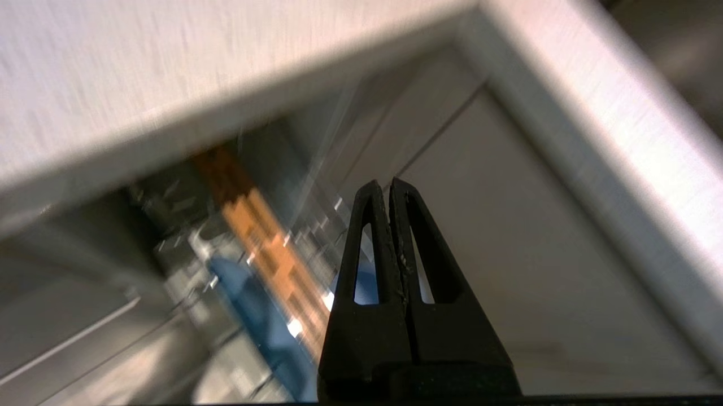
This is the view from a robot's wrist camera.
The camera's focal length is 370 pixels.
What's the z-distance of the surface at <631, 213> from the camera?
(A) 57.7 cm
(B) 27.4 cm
B
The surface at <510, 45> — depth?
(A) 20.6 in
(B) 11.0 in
B
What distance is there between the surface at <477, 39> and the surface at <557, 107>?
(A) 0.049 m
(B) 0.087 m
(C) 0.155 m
B
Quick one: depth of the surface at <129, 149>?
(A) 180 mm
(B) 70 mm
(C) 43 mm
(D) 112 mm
A
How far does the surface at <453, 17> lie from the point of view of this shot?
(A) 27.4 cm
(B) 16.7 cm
A
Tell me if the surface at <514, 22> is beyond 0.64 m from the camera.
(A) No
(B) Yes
A
